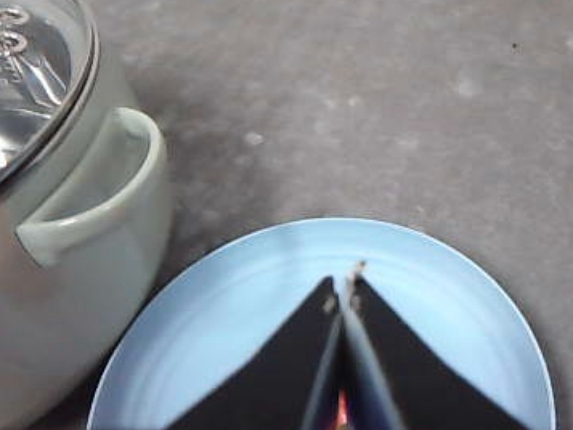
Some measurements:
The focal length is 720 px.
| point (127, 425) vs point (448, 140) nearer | Point (127, 425). |
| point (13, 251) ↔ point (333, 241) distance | 6.3 inches. |
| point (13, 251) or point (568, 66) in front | Point (13, 251). |
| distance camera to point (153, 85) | 20.8 inches. |
